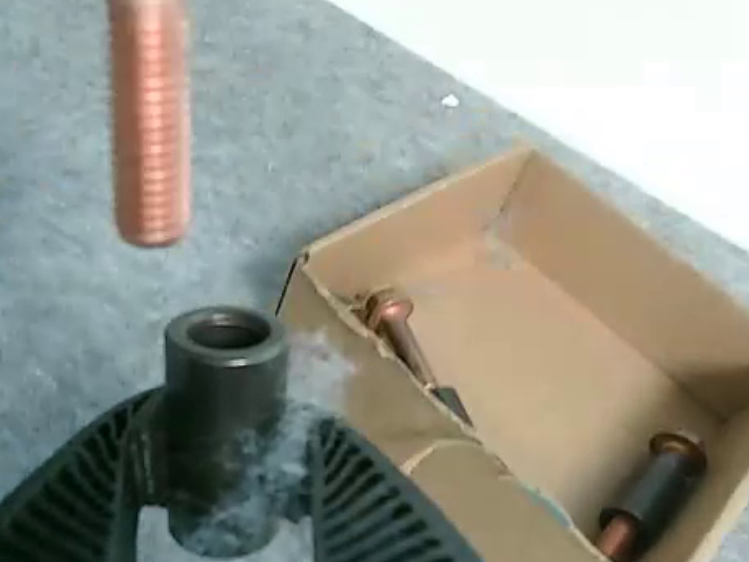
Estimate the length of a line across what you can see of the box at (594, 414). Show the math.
Real size ≈ 15.5 cm
Edge pixels: (403, 199), (715, 549)
Apparent size = sqrt((715 - 403)^2 + (549 - 199)^2) = 469 px
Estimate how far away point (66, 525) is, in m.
0.090
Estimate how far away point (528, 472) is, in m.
0.282
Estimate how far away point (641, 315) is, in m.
0.336
